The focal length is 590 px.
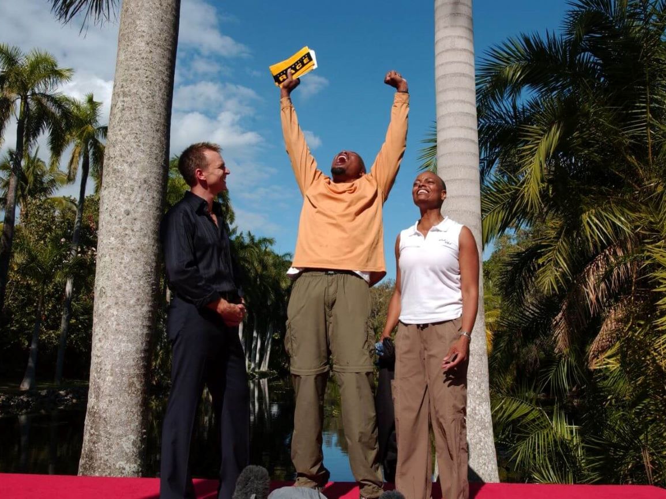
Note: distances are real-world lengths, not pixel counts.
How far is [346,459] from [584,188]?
10.7 meters

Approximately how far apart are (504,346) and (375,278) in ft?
28.4

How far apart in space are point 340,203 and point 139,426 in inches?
89.2

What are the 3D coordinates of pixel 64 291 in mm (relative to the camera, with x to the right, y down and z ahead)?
(-13204, 2055, 28913)

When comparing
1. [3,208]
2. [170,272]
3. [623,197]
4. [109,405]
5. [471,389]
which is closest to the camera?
[170,272]

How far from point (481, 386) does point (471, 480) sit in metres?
0.88

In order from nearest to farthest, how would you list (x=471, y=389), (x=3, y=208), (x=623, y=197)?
(x=471, y=389)
(x=623, y=197)
(x=3, y=208)

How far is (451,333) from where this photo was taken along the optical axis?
336cm

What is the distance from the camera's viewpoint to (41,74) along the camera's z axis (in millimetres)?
23569

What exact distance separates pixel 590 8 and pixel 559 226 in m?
3.78

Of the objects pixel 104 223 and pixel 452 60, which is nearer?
pixel 104 223

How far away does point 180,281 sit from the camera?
311 centimetres

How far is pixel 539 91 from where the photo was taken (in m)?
10.1

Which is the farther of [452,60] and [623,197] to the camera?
[623,197]

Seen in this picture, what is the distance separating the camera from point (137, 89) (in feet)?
14.8

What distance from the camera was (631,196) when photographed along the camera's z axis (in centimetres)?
769

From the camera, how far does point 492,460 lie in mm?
5644

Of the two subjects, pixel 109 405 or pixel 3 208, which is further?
pixel 3 208

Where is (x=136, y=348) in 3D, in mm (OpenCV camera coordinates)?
(-1439, 724, 4305)

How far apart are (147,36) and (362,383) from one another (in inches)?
126

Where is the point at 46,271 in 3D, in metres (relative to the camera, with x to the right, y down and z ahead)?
(-12.11, 0.94, 24.87)

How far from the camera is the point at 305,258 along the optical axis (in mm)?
3525

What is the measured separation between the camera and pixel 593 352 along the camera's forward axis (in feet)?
26.5
